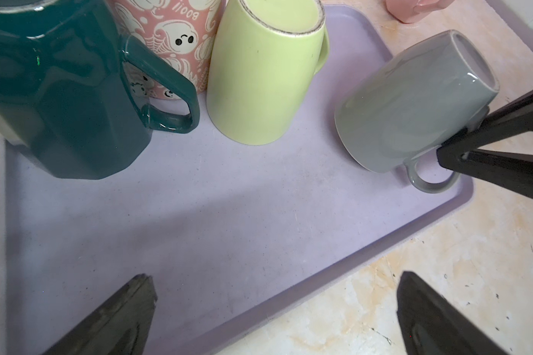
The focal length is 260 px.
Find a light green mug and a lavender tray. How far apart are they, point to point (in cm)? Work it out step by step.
Light green mug: at (272, 41), depth ≈ 14.7 cm
Lavender tray: at (244, 224), depth ≈ 19.2 cm
Gap across the image ≈ 11.4 cm
Depth gap = 19.2 - 14.7 = 4.5 cm
Total distance = √(gap across the image² + depth gap²) = √(11.4² + 4.5²) = 12.3 cm
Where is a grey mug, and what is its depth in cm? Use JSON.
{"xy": [427, 96], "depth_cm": 17.6}
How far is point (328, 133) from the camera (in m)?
0.253
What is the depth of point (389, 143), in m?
0.204
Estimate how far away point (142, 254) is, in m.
0.166
